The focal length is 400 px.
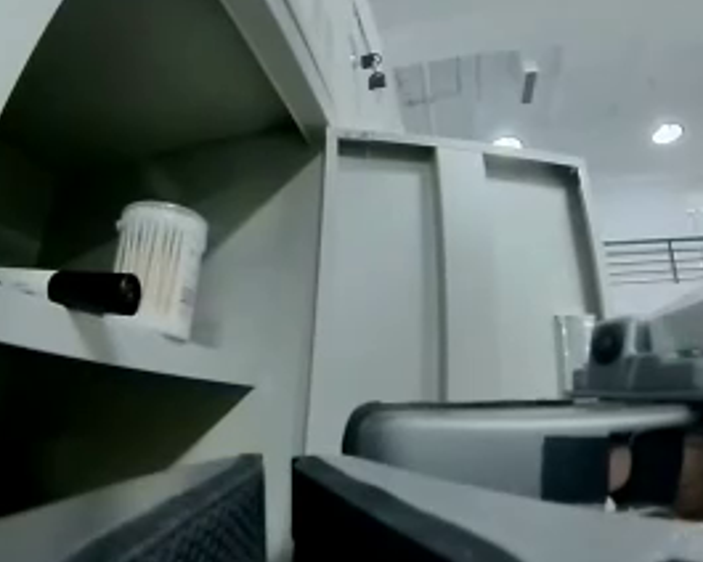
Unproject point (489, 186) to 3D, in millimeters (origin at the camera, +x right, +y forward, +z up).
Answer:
(128, 362, 85)

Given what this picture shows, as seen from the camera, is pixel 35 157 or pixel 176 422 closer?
pixel 176 422

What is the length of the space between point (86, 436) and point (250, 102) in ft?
1.20

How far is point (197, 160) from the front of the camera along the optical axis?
1.313 feet

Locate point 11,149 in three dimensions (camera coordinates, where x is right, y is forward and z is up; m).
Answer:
(-0.417, 0.375, 0.166)

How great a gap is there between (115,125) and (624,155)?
17.277 ft

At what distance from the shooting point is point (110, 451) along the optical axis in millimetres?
318

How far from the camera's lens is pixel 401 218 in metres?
0.34

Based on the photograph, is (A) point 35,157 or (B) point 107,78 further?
(A) point 35,157

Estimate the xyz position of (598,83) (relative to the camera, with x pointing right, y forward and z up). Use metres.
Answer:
(2.355, 3.318, 1.796)

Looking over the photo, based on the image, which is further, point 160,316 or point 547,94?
point 547,94

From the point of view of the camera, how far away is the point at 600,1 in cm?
156.8

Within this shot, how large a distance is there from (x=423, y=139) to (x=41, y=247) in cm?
48.5

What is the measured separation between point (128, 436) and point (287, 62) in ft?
1.15

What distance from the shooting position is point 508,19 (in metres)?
1.70

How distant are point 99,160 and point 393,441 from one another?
48.3cm

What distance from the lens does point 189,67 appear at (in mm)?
292

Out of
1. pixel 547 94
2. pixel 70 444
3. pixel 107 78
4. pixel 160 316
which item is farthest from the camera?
pixel 547 94

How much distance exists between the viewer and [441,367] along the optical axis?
30.2 cm

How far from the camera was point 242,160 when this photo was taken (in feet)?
1.26

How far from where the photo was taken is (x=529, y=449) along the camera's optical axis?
10.4 cm

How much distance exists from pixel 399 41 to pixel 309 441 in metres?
2.03

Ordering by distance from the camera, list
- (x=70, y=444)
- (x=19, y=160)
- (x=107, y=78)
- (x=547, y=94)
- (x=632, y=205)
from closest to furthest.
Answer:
1. (x=107, y=78)
2. (x=70, y=444)
3. (x=19, y=160)
4. (x=547, y=94)
5. (x=632, y=205)
